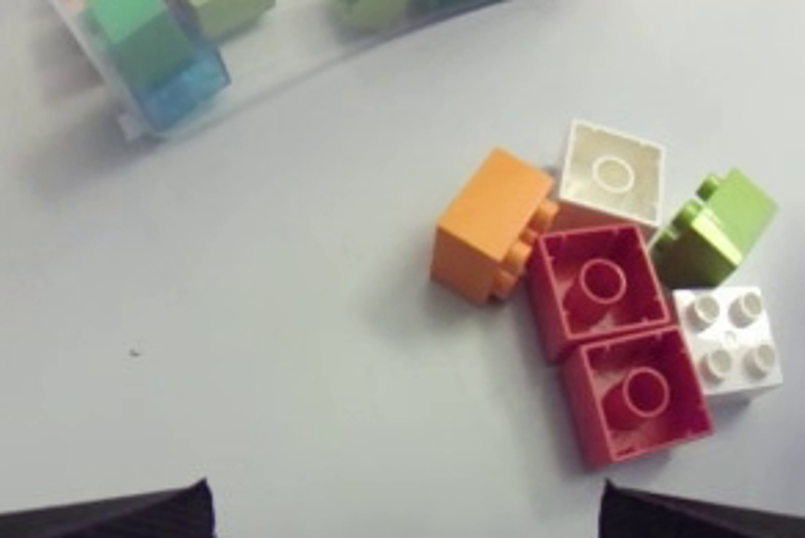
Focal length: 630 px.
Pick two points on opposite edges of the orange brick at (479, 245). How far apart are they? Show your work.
Real span ≈ 4.2 cm
Edge pixels: (455, 294), (522, 161)
Span in the image = √((522 − 455)² + (294 − 161)²) = 149 px
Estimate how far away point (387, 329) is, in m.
0.181
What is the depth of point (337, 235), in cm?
19.1
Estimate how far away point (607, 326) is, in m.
0.170
